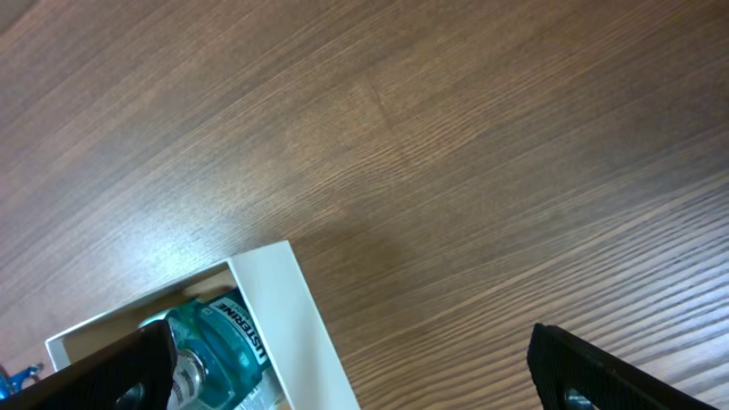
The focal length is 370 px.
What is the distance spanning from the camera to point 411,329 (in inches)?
13.19

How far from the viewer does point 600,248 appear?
0.300 metres

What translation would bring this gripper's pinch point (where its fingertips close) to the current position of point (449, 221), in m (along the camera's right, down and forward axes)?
(0.078, -0.019, 0.231)

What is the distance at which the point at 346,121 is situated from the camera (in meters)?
0.344

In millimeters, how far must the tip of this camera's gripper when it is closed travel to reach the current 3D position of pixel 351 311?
261

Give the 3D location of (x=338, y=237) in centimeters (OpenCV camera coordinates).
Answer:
(-2.1, 3.2, 34.8)

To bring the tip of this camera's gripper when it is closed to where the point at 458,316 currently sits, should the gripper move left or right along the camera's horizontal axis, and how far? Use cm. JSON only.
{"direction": "right", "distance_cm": 8.6}

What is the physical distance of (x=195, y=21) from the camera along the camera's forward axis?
376 mm

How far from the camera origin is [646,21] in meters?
0.290

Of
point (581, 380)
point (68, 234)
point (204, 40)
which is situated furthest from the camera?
point (68, 234)

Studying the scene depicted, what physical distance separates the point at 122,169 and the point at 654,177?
0.504 m

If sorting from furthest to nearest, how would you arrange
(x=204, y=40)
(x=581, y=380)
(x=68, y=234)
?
1. (x=68, y=234)
2. (x=204, y=40)
3. (x=581, y=380)

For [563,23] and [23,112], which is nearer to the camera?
[563,23]

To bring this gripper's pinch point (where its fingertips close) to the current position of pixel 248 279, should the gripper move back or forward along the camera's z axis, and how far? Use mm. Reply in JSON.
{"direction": "forward", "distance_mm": 174}

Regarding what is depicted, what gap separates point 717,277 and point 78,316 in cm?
61.5

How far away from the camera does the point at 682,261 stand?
0.288 metres

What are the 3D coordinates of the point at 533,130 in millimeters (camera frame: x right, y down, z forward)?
(145, -62, 309)

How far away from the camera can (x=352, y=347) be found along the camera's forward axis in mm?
347

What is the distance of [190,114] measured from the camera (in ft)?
1.244

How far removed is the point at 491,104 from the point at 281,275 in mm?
233

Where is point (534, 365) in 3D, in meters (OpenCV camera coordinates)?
(0.045, 0.041, 0.094)

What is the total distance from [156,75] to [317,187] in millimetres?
214

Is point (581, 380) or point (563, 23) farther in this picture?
point (563, 23)

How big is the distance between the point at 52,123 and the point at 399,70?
39.6cm

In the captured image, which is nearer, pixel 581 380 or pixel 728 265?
pixel 581 380

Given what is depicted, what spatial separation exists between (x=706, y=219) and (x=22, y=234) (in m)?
0.683

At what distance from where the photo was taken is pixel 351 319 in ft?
1.138
